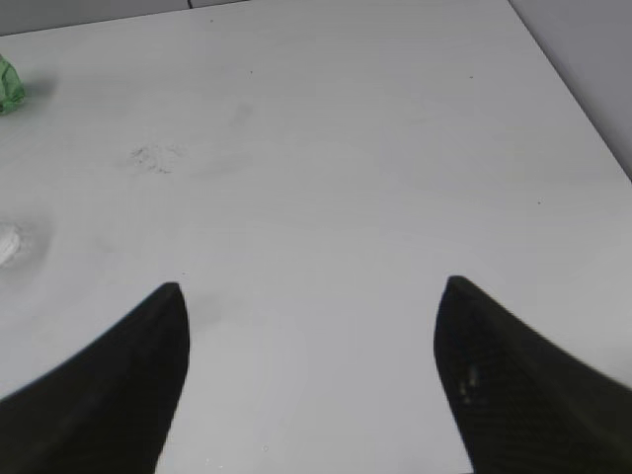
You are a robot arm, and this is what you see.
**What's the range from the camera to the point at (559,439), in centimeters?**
6.9 centimeters.

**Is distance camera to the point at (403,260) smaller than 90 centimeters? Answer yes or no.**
Yes.

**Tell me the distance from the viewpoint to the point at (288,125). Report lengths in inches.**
19.2 inches.

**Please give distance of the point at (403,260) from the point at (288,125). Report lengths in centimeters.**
19.2 centimeters.

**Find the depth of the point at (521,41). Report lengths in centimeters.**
53.8 centimeters.

